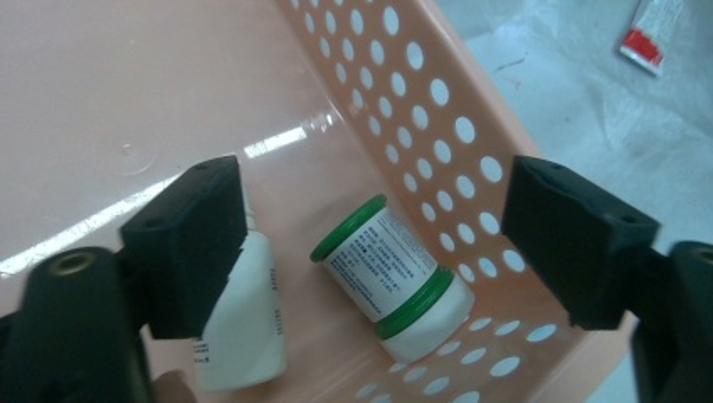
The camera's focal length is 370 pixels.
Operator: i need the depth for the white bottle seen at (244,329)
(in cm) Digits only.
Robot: 12
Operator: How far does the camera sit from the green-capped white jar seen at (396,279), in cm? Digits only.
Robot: 13
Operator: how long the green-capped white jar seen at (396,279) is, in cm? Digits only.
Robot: 5
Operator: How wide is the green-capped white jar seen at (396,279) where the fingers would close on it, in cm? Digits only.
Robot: 3
